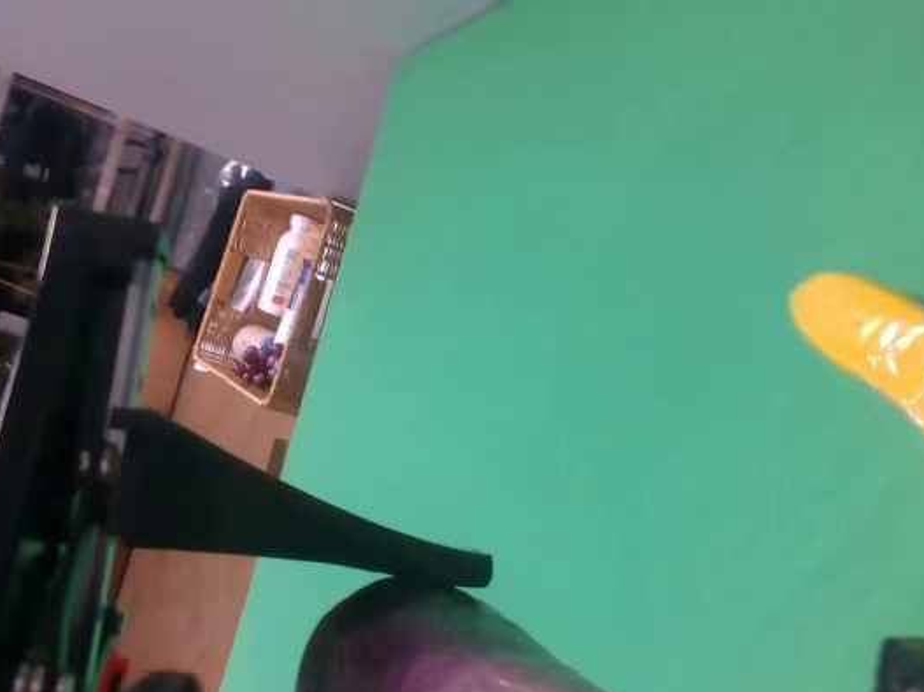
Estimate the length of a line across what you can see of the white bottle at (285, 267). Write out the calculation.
Real span ≈ 11.1 cm
Endpoints: (270, 314), (303, 216)
Apparent span = √((303 − 270)² + (314 − 216)²) = 103 px
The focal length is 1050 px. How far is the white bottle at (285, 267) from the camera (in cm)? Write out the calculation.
Distance from the camera = focal length × real span / apparent span = 1050 × 11.1 / 103 = 113.2 cm
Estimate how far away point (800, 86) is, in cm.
47.6
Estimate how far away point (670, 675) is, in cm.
42.4
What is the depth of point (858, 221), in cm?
42.4
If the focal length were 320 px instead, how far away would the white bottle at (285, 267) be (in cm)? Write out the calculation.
Distance from the camera = focal length × real span / apparent span = 320 × 11.1 / 103 = 34.5 cm
